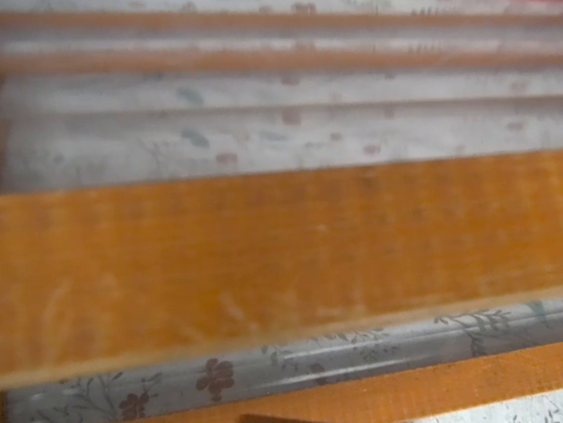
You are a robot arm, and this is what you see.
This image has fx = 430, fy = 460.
[request] Work out how far the spot at pixel (75,393) is from the camera's viewpoint. [cm]
[reply] I'd say 18.8 centimetres.
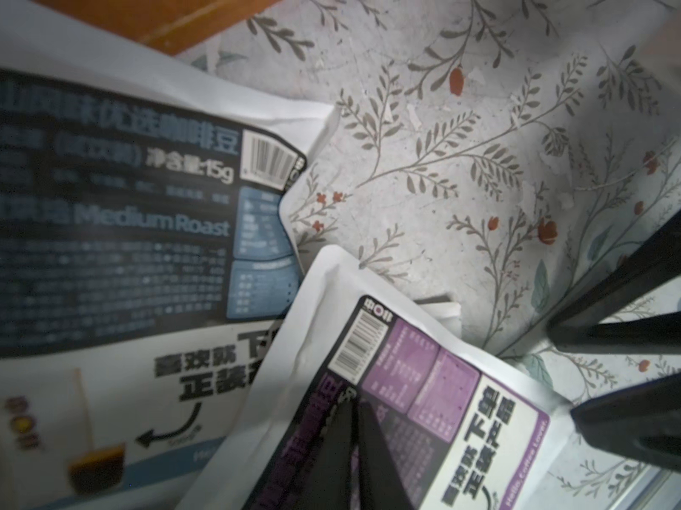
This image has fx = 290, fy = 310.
[request] Work out how far the purple pouch near (453,397) is from the camera's viewpoint. [cm]
[reply] I'd say 10.2 centimetres.
